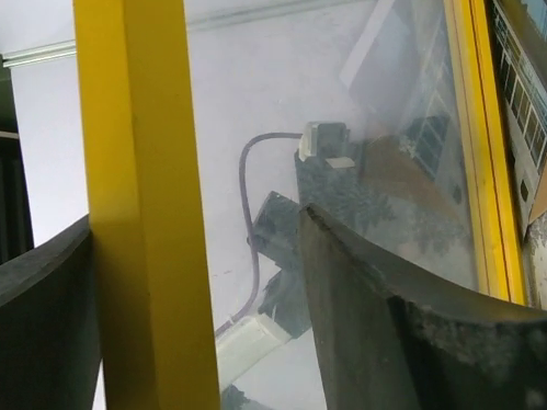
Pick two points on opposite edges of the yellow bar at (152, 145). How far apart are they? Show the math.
Real span: about 2.5 cm
Edge pixels: (86, 151), (194, 142)
Span in the image = sqrt((194 - 86)^2 + (151 - 142)^2) = 108 px
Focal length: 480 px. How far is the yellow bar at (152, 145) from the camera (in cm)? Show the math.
Distance = focal length * real span / span in the image = 480 * 2.5 / 108 = 11.1 cm
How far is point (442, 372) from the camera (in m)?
0.06
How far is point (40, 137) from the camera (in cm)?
118.4
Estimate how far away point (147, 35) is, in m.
0.11
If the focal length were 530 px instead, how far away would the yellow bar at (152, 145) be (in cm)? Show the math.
Distance = focal length * real span / span in the image = 530 * 2.5 / 108 = 12.3 cm
